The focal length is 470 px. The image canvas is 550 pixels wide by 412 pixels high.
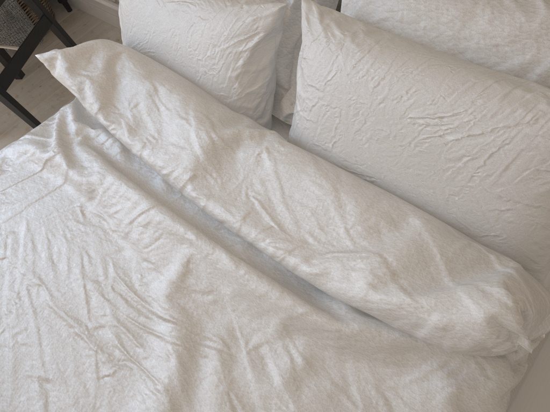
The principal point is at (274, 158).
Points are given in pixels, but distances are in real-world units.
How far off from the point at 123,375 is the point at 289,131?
532 mm

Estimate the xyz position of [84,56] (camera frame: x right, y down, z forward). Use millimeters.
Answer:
(-438, -235, 1088)

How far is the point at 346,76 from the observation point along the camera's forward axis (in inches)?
30.7

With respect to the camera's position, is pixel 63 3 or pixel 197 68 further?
pixel 63 3

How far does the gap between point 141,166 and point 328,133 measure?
429mm

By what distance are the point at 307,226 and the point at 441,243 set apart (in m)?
0.21

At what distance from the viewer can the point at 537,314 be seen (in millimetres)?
583

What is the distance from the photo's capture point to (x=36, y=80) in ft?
6.97

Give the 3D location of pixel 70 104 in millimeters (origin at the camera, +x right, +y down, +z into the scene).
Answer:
(-499, -131, 1156)

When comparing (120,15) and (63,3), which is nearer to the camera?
(120,15)

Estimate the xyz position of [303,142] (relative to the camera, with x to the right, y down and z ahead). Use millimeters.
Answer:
(54, -29, 908)

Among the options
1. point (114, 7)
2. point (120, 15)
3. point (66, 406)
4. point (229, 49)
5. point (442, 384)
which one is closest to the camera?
point (442, 384)

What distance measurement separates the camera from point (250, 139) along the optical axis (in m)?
0.91

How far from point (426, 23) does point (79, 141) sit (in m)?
0.78

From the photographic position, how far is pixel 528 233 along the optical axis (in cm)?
68

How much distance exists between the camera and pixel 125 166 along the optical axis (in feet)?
3.37

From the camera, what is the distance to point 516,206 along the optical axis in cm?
67

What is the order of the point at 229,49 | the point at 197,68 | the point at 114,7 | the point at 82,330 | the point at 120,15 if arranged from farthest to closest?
the point at 114,7 → the point at 120,15 → the point at 197,68 → the point at 229,49 → the point at 82,330

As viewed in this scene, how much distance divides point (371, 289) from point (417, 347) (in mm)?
105

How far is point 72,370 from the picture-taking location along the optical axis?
0.78 metres

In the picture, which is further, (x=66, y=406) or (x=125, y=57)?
(x=125, y=57)

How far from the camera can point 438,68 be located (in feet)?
2.31

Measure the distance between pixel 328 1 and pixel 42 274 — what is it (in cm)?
81
